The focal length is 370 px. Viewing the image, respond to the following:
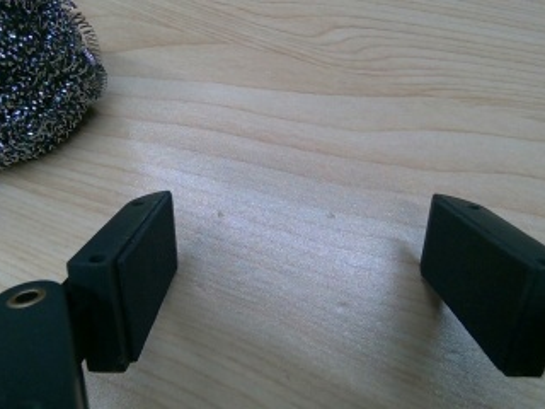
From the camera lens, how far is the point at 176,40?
5.94 inches

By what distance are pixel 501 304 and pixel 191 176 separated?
3.67 inches

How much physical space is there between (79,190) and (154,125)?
1.33 inches

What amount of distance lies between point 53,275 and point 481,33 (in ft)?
0.611

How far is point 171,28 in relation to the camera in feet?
0.505

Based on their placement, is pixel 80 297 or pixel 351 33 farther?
pixel 351 33

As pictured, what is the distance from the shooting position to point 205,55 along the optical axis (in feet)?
0.483

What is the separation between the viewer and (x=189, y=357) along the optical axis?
0.323 feet

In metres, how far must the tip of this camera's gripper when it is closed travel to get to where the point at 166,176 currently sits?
0.048

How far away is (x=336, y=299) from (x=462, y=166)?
66 mm

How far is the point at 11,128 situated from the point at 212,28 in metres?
0.087

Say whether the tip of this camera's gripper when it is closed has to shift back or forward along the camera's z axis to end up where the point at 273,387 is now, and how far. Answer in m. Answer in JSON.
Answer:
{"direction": "back", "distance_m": 0.017}

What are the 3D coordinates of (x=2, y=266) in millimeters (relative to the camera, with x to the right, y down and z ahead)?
(-81, 19, 110)

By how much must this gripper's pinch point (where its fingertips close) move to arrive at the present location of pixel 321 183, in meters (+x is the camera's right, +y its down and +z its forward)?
(0.008, -0.014, 0.011)

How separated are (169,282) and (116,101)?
75 millimetres

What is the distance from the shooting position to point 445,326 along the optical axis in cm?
10.3

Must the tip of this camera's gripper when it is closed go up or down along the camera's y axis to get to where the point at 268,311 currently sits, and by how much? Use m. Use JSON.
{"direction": "down", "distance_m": 0.024}

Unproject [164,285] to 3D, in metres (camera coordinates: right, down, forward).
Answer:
(-0.026, 0.019, 0.087)

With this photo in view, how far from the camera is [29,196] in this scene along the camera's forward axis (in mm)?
120

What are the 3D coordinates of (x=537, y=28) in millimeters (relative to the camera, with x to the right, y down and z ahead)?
(114, -76, 159)

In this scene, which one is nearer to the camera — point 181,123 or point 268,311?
point 268,311

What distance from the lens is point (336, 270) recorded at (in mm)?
110

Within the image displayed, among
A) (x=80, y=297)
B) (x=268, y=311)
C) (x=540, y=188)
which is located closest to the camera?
(x=80, y=297)

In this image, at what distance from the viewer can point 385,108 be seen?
0.451 feet

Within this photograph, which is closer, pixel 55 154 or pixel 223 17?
pixel 55 154

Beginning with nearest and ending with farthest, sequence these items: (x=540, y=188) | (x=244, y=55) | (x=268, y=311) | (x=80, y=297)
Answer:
(x=80, y=297) → (x=268, y=311) → (x=540, y=188) → (x=244, y=55)

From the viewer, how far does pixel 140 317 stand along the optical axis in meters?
0.072
